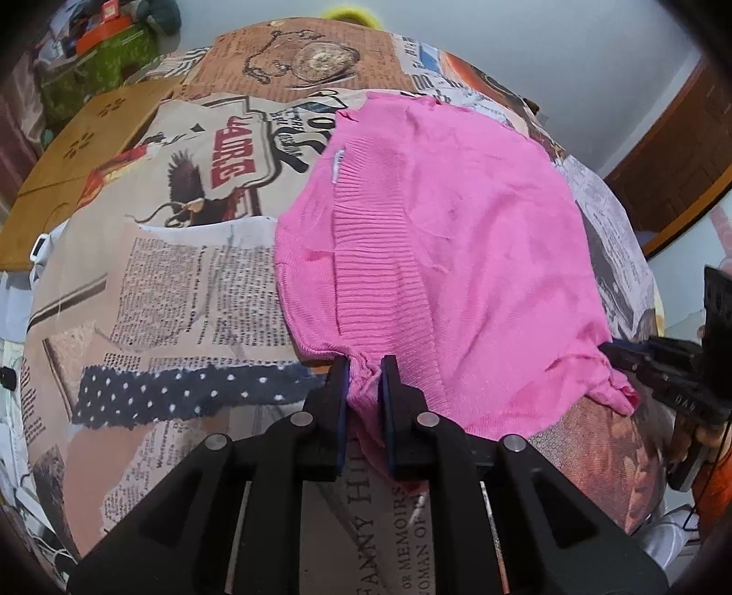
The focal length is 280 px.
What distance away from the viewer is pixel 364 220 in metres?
0.164

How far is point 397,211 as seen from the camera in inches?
6.70

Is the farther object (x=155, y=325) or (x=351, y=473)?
(x=155, y=325)

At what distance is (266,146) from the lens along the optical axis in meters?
0.218

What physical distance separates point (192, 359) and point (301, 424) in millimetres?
89

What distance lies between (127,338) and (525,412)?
23.9cm

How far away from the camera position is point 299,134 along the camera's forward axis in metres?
0.242

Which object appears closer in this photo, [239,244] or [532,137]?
[239,244]

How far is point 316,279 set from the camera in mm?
147

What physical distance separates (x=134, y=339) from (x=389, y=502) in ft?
0.551

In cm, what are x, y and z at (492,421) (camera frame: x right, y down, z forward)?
(6.0, 6.1, 11.6)

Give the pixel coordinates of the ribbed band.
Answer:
(366, 256)

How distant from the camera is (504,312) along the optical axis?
14.6 cm

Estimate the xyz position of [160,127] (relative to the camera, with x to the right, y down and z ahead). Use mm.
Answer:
(-278, -226, 250)

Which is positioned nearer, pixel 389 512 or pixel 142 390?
pixel 389 512

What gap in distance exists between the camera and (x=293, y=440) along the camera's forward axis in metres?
0.067

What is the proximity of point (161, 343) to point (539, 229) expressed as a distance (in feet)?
0.929

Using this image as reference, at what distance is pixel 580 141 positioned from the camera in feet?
4.533
